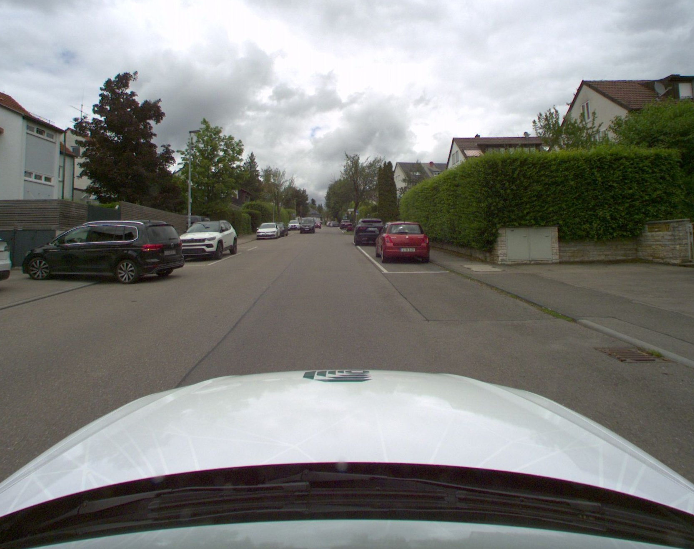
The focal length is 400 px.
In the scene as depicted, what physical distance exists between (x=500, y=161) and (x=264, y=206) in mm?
47198

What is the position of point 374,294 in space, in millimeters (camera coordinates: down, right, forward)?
(375, 544, 8575)

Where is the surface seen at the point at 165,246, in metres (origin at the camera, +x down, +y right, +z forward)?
(-0.75, -4.90, 10.68)

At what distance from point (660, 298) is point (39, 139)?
1105 inches

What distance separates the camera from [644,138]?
15.1 metres

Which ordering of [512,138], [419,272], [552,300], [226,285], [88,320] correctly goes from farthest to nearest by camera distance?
[512,138]
[419,272]
[226,285]
[552,300]
[88,320]

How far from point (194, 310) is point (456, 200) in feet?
37.6

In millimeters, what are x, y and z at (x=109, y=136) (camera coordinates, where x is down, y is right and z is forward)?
(-10905, -19157, 30572)

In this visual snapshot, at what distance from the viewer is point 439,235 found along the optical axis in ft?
61.3

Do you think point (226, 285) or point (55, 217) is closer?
point (226, 285)

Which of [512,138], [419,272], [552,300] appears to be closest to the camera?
[552,300]

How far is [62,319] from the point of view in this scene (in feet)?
21.9

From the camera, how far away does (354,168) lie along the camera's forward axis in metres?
45.3

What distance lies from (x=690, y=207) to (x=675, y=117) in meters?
3.25

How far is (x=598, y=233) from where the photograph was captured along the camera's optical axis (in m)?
13.8

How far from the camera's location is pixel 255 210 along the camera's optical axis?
158 ft

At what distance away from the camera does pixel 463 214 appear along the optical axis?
48.9 feet

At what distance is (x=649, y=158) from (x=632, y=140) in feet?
6.70

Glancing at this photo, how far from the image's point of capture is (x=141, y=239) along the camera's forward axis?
10.3 metres

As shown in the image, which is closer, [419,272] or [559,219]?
[419,272]

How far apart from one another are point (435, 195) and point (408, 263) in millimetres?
5848

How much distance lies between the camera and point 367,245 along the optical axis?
931 inches

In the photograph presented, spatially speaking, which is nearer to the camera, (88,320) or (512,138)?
(88,320)
